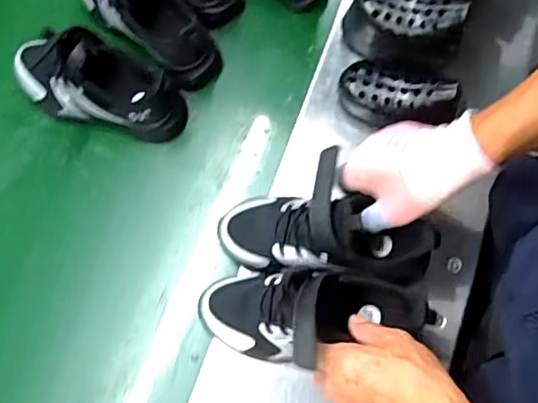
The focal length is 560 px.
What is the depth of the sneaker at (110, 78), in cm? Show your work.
Opposite edges: (22, 45), (179, 135)
Actual size parallel to the image plane ≈ 20.8 cm
Size in pixels = √((179 − 22)² + (135 − 45)²) = 181 px
Distance = focal length × actual size / size in pixels = 560 × 20.8 / 181 = 64.4 cm
